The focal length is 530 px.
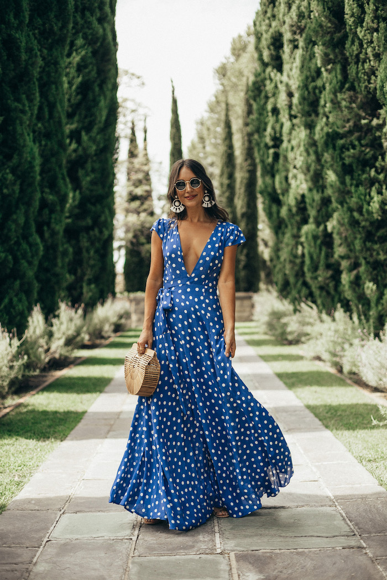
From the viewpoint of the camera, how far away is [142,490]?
9.44 ft

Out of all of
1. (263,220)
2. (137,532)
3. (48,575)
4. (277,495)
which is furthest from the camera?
(263,220)

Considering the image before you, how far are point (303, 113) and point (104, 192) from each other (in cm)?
517

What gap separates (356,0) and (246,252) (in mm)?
13889

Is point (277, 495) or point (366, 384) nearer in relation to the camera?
point (277, 495)

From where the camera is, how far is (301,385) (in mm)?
6859

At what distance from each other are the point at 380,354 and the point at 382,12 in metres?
3.92

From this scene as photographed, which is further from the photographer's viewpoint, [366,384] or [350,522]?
[366,384]

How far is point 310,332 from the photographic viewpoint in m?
9.44

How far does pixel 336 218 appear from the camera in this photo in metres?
7.43

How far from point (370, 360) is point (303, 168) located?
4408 millimetres

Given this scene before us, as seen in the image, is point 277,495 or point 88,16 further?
point 88,16

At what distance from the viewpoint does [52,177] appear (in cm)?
883

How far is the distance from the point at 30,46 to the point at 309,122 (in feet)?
15.7

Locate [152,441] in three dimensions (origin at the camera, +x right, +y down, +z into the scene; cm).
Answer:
(-23, 83, 291)

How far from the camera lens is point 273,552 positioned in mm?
2482

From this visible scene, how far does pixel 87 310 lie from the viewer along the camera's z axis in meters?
12.5

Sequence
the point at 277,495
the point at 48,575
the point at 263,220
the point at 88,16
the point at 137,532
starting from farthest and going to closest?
the point at 263,220 > the point at 88,16 > the point at 277,495 > the point at 137,532 > the point at 48,575

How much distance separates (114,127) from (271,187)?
4165 millimetres

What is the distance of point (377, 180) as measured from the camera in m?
6.64

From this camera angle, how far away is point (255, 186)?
2127 centimetres

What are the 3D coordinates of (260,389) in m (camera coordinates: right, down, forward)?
(0.84, 1.24, 6.67)

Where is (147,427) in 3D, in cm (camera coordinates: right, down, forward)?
(-25, 75, 291)
